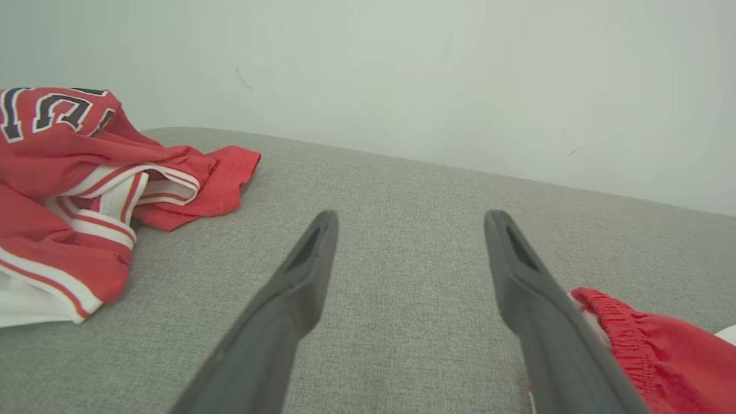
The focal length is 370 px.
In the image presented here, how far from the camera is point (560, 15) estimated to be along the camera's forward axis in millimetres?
501

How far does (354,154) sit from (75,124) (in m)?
0.264

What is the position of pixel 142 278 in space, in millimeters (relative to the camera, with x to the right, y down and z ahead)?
(-144, 45, 256)

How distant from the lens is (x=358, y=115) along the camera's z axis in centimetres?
60.4

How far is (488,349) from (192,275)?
0.648 ft

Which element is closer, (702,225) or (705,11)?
(702,225)

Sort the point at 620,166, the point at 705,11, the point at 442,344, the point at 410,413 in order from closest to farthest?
the point at 410,413 → the point at 442,344 → the point at 705,11 → the point at 620,166

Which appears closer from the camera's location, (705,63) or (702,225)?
(702,225)

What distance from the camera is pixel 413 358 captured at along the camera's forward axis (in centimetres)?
22.5

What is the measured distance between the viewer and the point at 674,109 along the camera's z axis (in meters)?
0.557

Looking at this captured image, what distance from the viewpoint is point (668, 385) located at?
18.4 cm

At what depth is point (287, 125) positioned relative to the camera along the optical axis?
625 millimetres

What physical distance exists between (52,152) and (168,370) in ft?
0.470

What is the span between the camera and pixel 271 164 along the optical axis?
39.6cm

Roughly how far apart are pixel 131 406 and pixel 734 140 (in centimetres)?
87.2

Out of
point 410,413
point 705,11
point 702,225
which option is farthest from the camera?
point 705,11

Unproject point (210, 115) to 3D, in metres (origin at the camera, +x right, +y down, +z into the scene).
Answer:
(-0.256, -0.150, 0.626)

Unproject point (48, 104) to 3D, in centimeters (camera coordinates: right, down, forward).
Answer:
(-19.2, -6.2, 23.3)

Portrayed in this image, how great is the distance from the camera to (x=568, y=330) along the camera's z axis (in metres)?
0.064

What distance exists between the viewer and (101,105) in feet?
0.908

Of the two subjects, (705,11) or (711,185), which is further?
(711,185)

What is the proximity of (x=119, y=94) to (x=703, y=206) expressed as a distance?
1.053 meters

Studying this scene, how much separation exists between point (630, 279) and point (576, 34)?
39.5 cm
